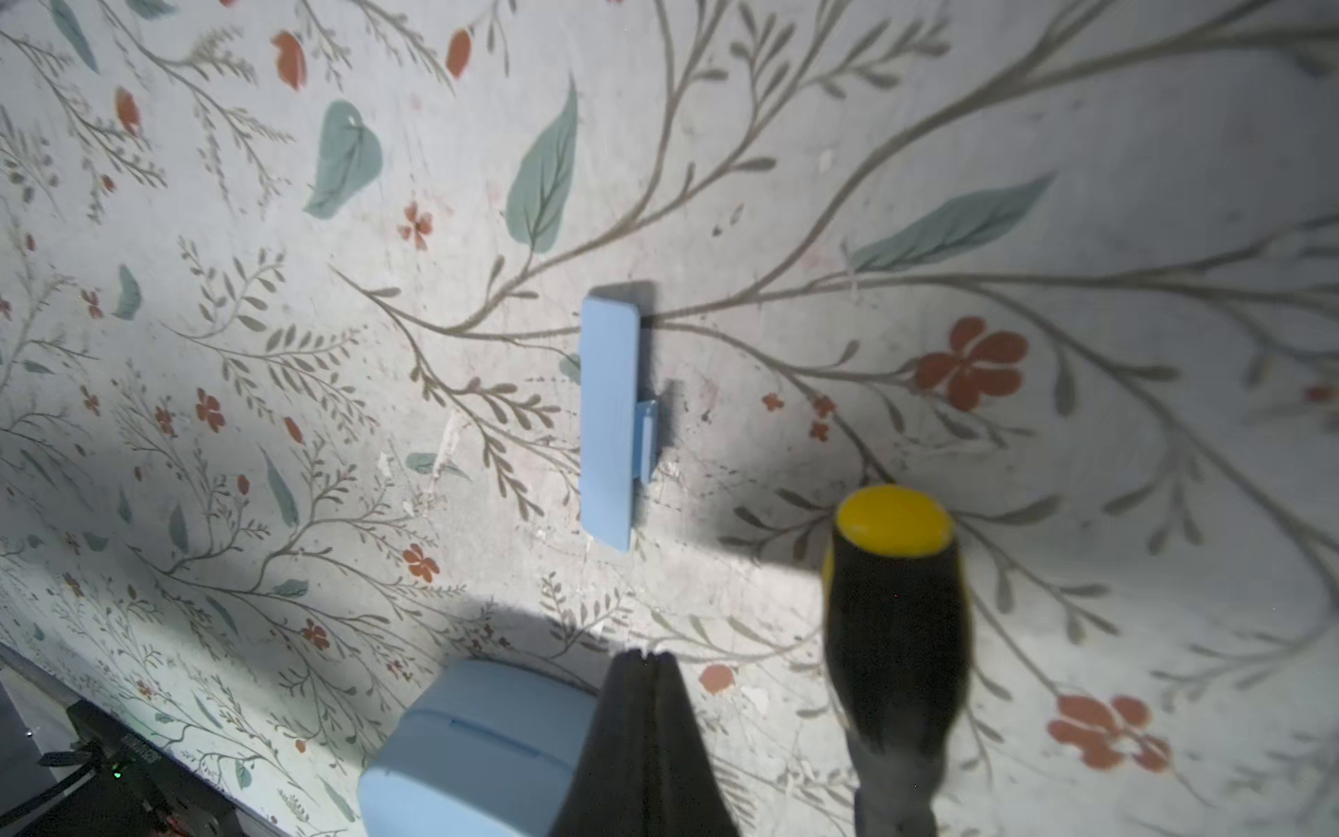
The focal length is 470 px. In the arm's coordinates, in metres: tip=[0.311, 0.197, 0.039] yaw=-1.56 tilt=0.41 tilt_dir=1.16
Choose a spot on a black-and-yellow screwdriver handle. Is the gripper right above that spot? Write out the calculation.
Black-and-yellow screwdriver handle: pixel (895, 594)
Spot straight below the gripper: (696, 582)
Error right in the image ≈ 0.040 m
Error up in the image ≈ 0.027 m, after correcting for the viewing angle (in raw pixels, the point is below the landing spot)
Image right, in the arm's axes = (cos(yaw), sin(yaw)) = (cos(-1.56), sin(-1.56)) = (0.011, -1.000)
Image up, in the arm's axes = (-sin(yaw), cos(yaw)) = (1.000, 0.011)
Move = error right × image right + error up × image up = 0.040 × (0.011, -1.000) + 0.027 × (1.000, 0.011) = (0.027, -0.040) m
Goal = tip + move = (0.311, 0.197) + (0.027, -0.040) = (0.338, 0.157) m
Distance to move = √(0.027² + (-0.040)²) = 0.048 m
Lined up (within 0.02 m)? 0.048 ≥ 0.02, so no
